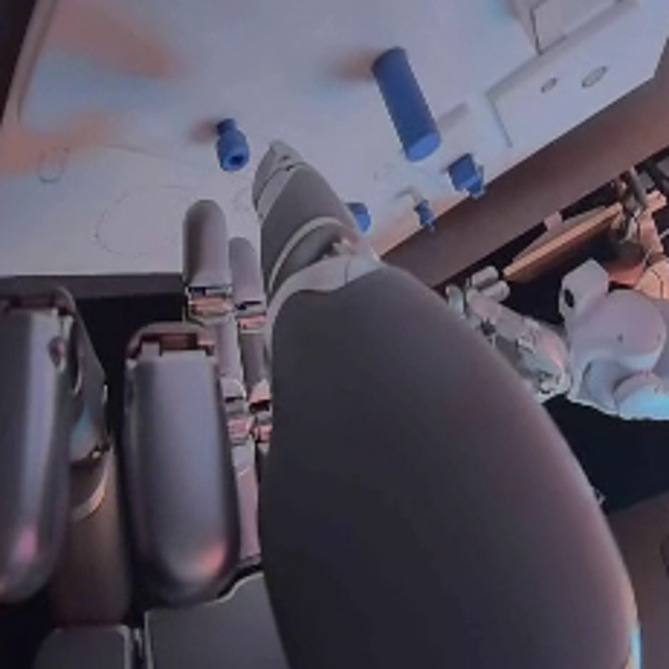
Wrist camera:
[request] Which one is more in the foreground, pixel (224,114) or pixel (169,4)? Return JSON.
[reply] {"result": "pixel (169,4)"}
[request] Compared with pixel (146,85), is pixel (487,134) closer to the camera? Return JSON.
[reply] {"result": false}
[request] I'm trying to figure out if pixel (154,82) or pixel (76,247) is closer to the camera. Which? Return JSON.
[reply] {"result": "pixel (154,82)"}
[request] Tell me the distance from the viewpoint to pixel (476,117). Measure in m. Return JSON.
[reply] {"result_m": 0.239}
